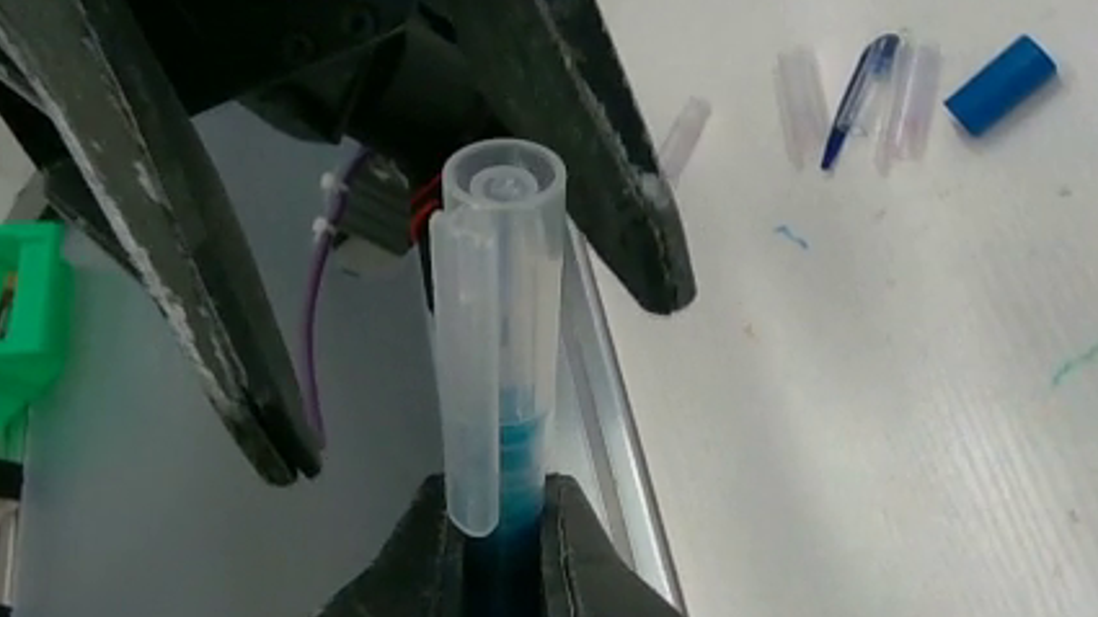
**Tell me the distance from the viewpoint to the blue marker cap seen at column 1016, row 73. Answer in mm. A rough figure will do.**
approx. 308mm

